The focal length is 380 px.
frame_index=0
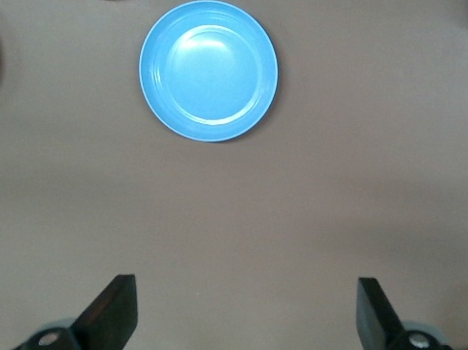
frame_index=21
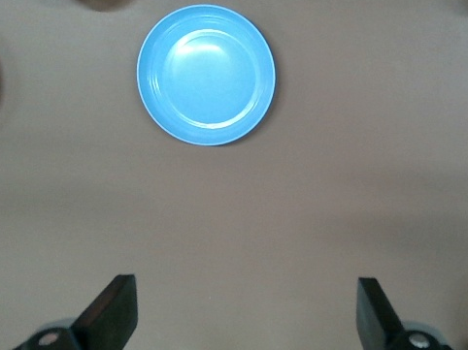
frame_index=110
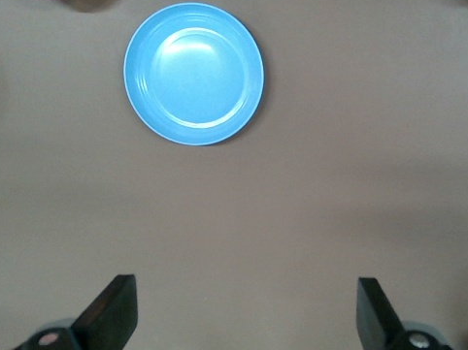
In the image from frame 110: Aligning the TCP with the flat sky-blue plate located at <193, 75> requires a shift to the left.
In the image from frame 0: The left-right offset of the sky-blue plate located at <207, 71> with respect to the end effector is 8.4 centimetres to the left.
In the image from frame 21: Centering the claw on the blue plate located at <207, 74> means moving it 8.5 centimetres to the left and 12.5 centimetres up.
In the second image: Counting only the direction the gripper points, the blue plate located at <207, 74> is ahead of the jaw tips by 40.7 centimetres.
